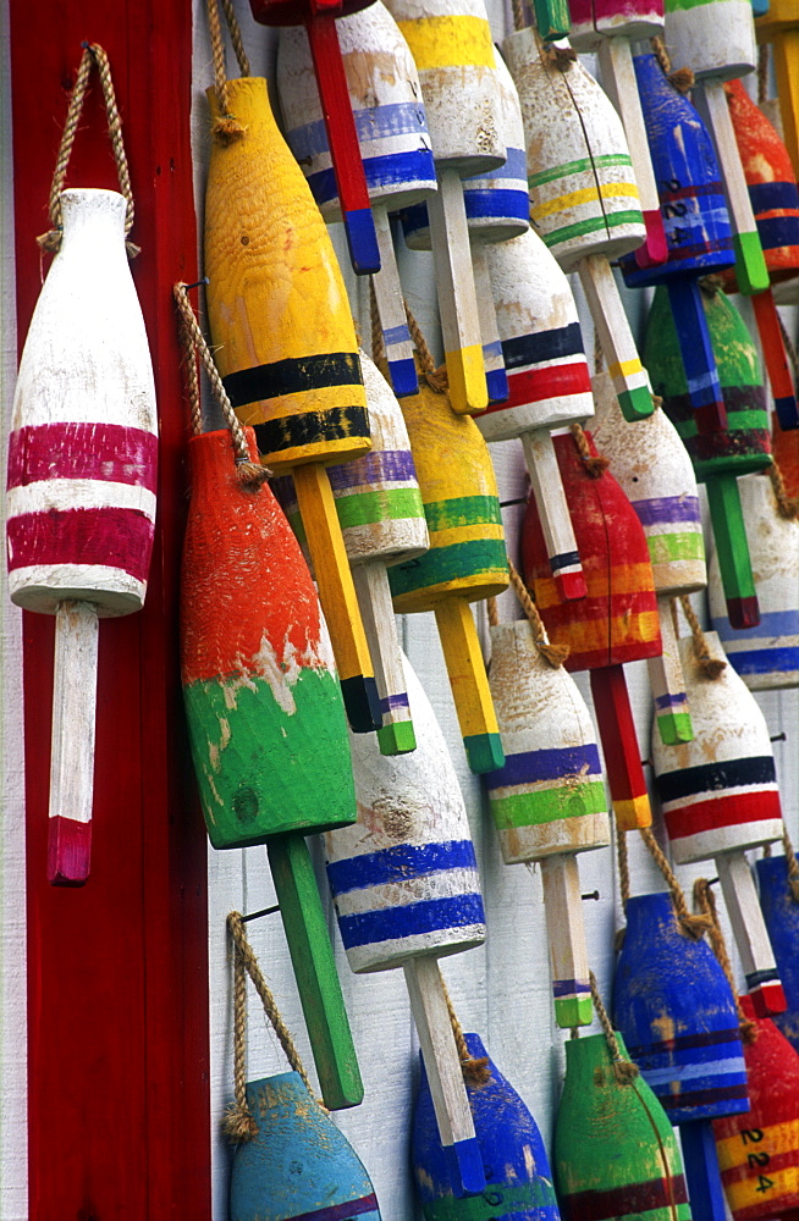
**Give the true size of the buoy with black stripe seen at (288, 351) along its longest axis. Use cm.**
Best guess, 44.6 cm.

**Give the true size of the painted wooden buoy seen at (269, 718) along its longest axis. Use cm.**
Best guess, 44.0 cm.

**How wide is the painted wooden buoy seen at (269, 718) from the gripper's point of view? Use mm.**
Probably around 100 mm.

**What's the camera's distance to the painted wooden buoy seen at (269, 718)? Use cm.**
Depth: 163.1 cm.

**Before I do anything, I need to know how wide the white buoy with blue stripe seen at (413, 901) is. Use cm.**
About 10.2 cm, judging by the image.

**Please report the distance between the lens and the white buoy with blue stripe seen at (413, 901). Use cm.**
It's 178.1 cm away.

